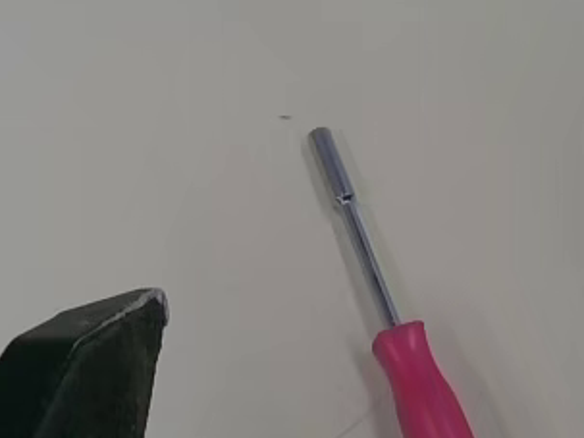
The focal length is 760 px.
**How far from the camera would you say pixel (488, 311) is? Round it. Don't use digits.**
twenty-seven centimetres

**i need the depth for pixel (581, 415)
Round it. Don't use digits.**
twenty-five centimetres

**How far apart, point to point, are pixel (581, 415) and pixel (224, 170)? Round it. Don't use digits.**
sixteen centimetres

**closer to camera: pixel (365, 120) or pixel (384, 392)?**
pixel (384, 392)

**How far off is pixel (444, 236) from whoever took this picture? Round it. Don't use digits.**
twenty-eight centimetres

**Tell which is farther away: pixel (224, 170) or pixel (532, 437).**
pixel (224, 170)

